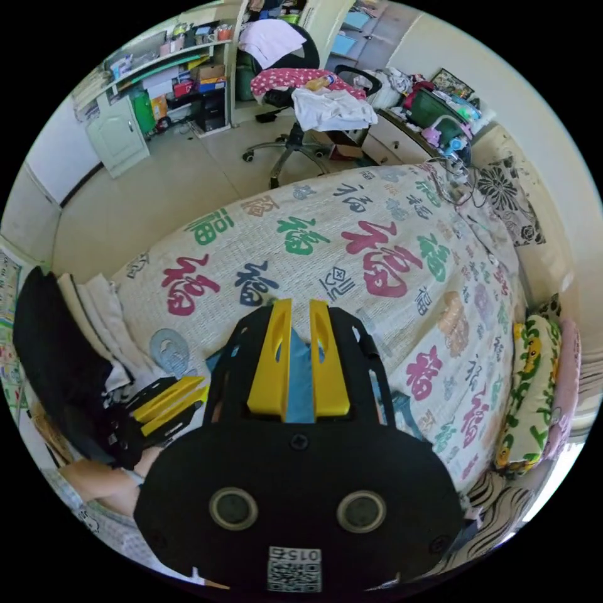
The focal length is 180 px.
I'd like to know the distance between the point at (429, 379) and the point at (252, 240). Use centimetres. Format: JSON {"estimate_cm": 55.4}
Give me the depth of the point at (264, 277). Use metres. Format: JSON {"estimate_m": 0.348}
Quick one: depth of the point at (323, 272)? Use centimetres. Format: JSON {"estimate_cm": 37.7}
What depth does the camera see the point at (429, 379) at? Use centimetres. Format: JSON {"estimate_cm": 36.9}
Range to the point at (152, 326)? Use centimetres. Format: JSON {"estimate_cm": 27.7}
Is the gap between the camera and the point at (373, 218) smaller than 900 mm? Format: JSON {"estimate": true}
